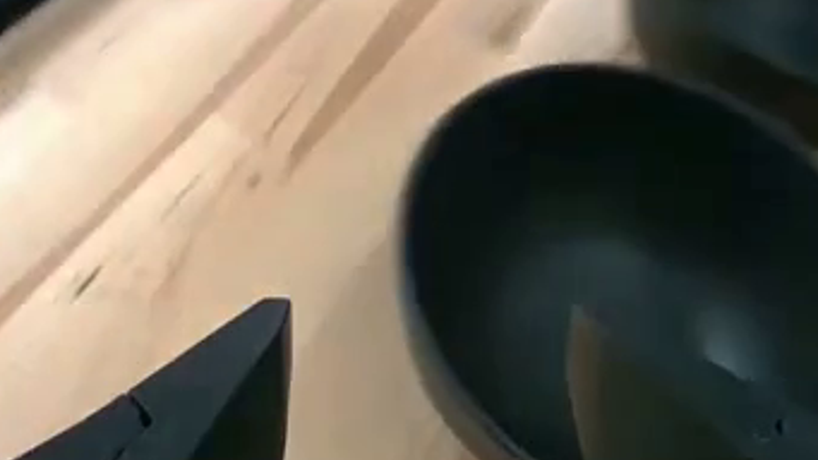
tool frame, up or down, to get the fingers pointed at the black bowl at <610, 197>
Down.

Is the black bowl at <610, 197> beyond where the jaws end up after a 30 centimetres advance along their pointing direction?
No.

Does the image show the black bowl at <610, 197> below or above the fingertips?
Above.

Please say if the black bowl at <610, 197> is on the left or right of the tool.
Right.

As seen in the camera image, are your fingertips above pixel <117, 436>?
Yes.

